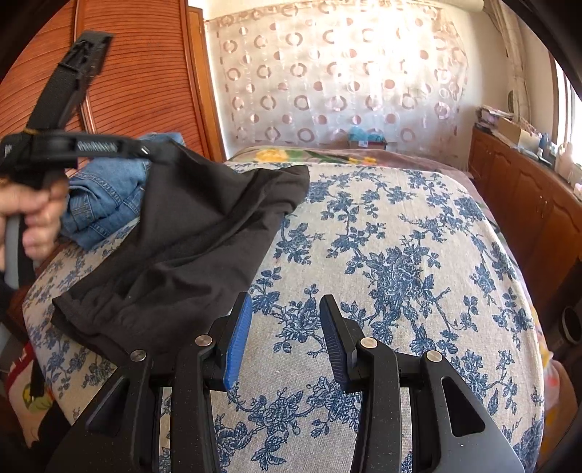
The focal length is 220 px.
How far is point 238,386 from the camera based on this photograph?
11.5 cm

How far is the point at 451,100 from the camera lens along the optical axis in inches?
47.31

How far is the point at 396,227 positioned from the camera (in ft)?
0.717

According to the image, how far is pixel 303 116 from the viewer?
1.808 metres

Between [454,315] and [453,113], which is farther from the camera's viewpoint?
[453,113]

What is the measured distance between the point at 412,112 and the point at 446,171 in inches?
32.48

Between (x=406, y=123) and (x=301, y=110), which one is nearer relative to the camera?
(x=406, y=123)

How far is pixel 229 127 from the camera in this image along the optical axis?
6.816ft

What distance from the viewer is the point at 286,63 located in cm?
151.7

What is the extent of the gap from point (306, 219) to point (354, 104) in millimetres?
1862

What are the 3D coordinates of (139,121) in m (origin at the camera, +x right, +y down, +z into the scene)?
(-0.667, -0.550, 0.763)

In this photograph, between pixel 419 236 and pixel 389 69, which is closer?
pixel 419 236

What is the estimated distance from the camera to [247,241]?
195 millimetres

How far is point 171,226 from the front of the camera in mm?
190

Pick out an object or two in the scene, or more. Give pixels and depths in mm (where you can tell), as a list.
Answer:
- black pants (189, 233)
- bed cover (400, 254): 187 mm

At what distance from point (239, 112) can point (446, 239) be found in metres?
2.251

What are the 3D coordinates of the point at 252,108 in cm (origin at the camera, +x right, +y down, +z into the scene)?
(-30.6, -127.6, 188.3)

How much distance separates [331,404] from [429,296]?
0.110m
